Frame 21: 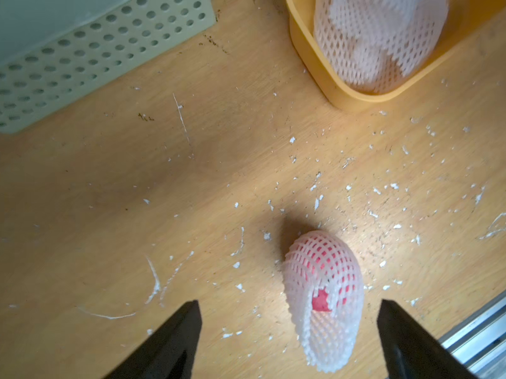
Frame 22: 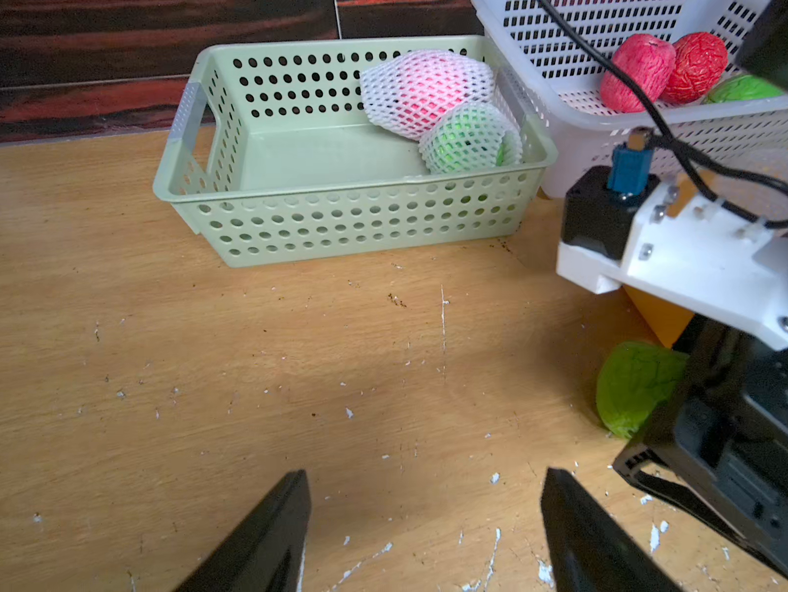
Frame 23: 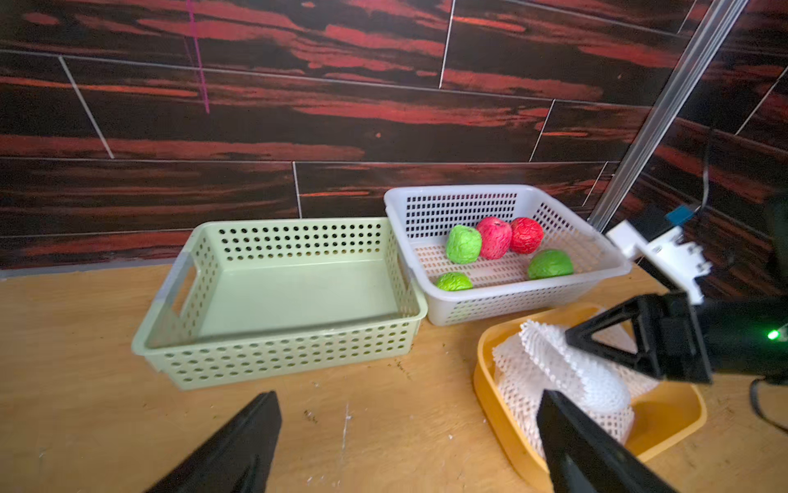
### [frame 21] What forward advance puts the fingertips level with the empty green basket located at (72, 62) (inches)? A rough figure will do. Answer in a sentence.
Along the tool axis, the empty green basket located at (72, 62) sits beyond the tool tip by 7 inches.

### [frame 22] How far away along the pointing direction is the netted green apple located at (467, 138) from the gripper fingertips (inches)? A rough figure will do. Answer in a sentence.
The netted green apple located at (467, 138) lies ahead of the gripper tips, along the gripper axis, by 10 inches.

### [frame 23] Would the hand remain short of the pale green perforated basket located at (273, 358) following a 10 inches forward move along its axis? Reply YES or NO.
NO.

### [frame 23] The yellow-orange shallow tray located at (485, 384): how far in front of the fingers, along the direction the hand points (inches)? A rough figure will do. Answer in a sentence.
Moving straight along its axis, the tool tip reaches the level of the yellow-orange shallow tray located at (485, 384) after 6 inches.

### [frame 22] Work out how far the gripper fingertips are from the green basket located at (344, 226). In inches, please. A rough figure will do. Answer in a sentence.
From the end effector fingertips to the green basket located at (344, 226) it is 8 inches.

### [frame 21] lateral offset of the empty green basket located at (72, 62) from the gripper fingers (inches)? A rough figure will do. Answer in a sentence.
Centering the tool tip on the empty green basket located at (72, 62) calls for a sideways translation of 8 inches to the left.

